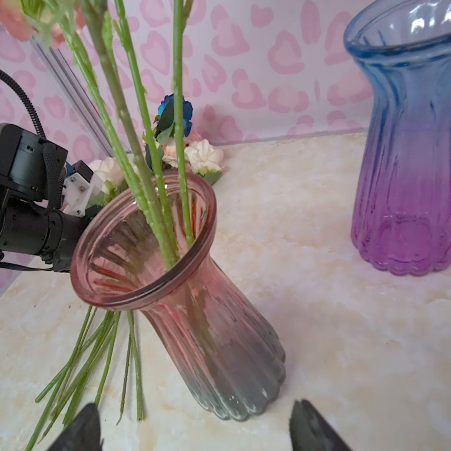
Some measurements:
Lining up the fingers on the thick green stem at column 186, row 211 means moving them 3 mm left and 23 mm up.
With respect to the fingers, the pink vase at column 218, row 338 is located on the right.
Depth-wise, along the approach, the pink vase at column 218, row 338 lies in front of the fingers by 104 mm.
